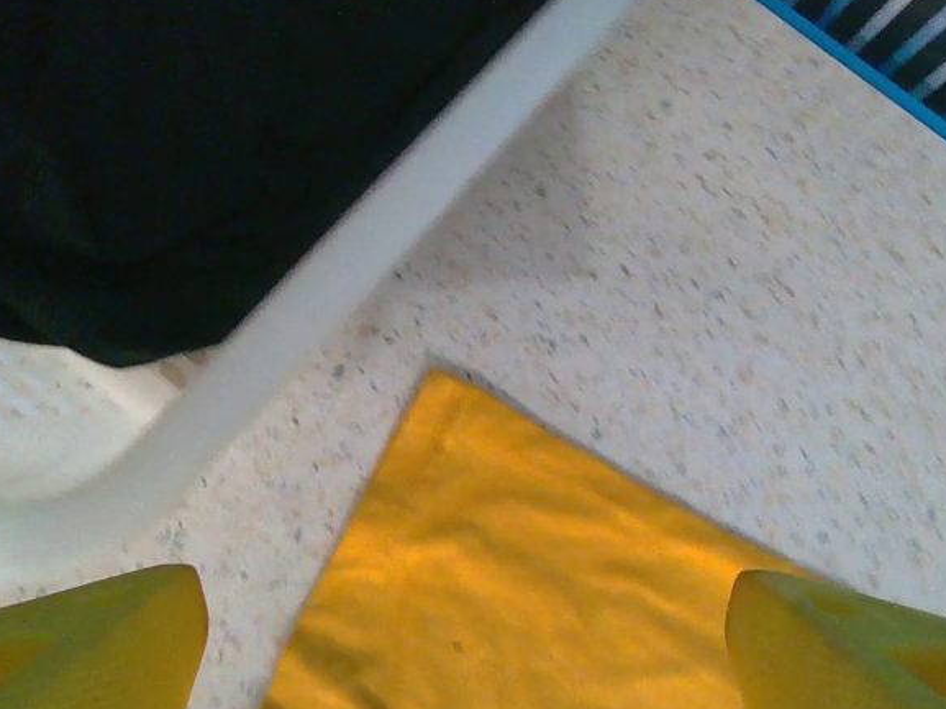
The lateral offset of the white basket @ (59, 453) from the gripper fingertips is 131 mm left.
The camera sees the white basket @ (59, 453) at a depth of 205 mm.
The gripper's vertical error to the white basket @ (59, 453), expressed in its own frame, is 44 mm down.
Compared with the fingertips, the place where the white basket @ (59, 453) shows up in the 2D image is higher.
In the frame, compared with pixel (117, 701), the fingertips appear higher.
